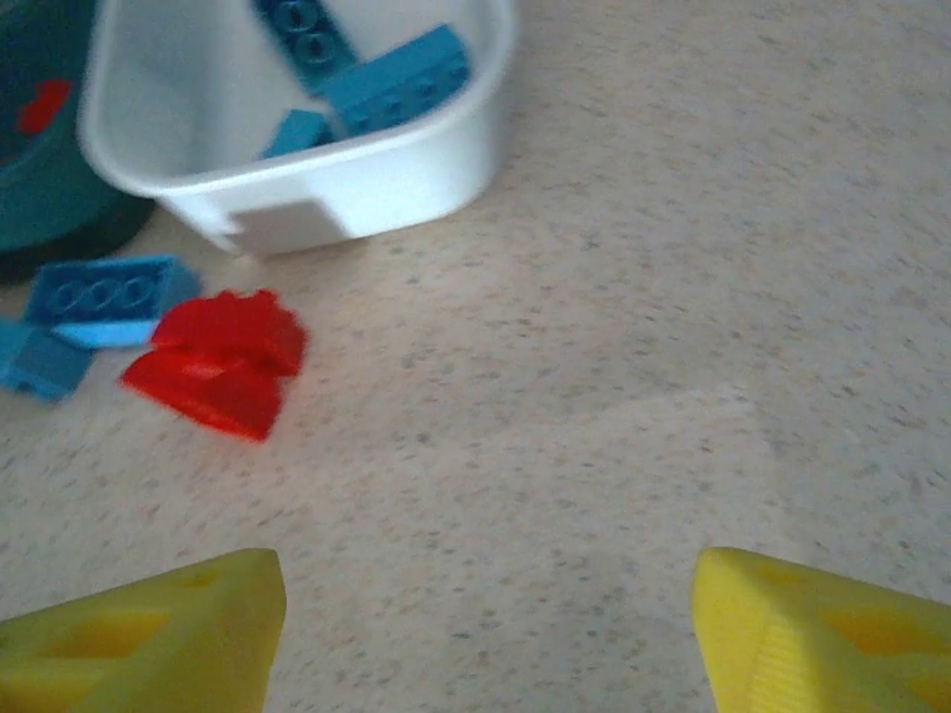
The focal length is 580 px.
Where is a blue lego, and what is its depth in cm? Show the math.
Pixel: (97, 303)
Opposite edges: (109, 260), (114, 346)
Apparent size = √((114 - 109)² + (346 - 260)²) = 86 px
Physical size ≈ 3.6 cm
Depth = focal length × physical size / apparent size = 580 × 3.6 / 86 = 24.3 cm
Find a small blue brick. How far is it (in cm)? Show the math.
Pixel: (391, 89)
Opposite edges: (338, 114), (466, 53)
Apparent size = √((466 - 338)² + (114 - 53)²) = 142 px
Physical size ≈ 6.1 cm
Depth = focal length × physical size / apparent size = 580 × 6.1 / 142 = 24.9 cm
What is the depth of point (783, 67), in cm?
25.5
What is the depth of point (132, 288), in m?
0.240
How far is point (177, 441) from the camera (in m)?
0.232
